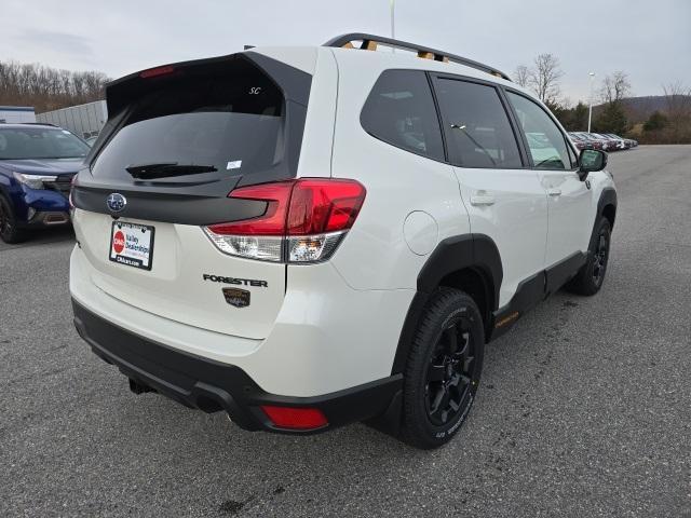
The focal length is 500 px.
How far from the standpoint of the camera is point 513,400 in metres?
2.83

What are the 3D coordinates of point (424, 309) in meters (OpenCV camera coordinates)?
(0.34, 0.21, 2.15)

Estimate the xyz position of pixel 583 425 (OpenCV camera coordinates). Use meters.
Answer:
(1.22, 0.86, 2.58)

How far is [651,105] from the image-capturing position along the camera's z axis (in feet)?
228

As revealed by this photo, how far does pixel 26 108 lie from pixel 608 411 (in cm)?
3533

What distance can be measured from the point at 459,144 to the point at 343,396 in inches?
53.4

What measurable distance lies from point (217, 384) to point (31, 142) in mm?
7575

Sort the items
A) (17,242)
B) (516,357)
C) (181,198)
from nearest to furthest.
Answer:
(181,198), (516,357), (17,242)

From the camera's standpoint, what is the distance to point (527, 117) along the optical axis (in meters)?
3.33

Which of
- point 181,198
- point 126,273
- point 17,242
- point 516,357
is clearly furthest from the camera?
point 17,242

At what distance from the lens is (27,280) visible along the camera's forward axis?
17.1 feet

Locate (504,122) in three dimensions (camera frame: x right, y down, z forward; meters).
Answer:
(0.94, -0.81, 2.97)

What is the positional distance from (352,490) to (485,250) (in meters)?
1.24

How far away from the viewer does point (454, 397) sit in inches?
97.3

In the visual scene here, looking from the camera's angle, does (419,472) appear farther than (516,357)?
No

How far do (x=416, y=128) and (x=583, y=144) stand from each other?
3571 cm

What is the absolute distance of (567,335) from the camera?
12.3ft

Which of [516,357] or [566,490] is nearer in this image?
[566,490]

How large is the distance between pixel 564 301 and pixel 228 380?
358 centimetres

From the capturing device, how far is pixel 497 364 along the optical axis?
329 cm

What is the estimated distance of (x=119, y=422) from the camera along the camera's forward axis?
264cm

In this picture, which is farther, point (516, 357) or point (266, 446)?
point (516, 357)

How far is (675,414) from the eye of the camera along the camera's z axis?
2.65 metres
